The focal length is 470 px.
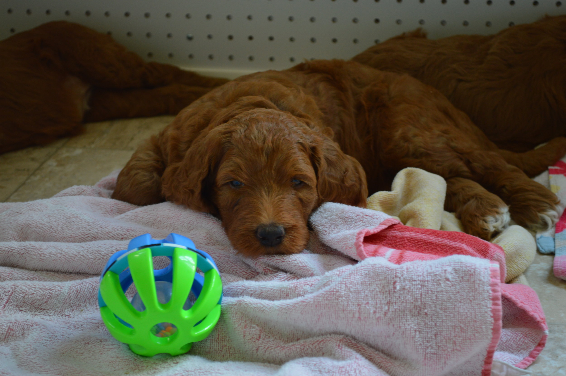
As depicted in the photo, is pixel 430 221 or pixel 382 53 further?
pixel 382 53

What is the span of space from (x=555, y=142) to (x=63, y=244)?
10.6 feet

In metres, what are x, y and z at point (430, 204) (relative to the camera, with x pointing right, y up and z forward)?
(0.82, -0.09, 2.63)

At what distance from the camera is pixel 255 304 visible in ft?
6.01

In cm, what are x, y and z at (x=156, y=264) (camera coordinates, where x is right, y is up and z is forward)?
(-56, -34, 212)

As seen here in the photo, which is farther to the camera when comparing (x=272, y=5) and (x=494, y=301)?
(x=272, y=5)

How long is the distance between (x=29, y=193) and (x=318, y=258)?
2347 mm

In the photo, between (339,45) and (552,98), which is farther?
(339,45)

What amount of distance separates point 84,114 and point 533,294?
12.9ft

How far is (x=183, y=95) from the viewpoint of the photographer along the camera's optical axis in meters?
4.37

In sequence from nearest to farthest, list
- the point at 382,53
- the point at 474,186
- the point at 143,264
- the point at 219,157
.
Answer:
the point at 143,264 → the point at 219,157 → the point at 474,186 → the point at 382,53

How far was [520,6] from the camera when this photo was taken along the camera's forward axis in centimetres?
383

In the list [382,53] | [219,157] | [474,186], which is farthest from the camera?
[382,53]

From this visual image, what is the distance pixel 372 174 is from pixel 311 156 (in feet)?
3.28

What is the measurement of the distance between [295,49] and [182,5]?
3.63 feet

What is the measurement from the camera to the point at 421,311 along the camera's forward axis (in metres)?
1.67

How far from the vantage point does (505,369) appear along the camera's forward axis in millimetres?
1729

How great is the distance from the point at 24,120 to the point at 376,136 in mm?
2904

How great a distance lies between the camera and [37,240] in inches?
94.7

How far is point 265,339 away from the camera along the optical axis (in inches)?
71.4

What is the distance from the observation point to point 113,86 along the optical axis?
442 centimetres

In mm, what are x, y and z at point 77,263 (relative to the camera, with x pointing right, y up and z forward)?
(-947, -350, 2184)

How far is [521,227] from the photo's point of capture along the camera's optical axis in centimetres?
270
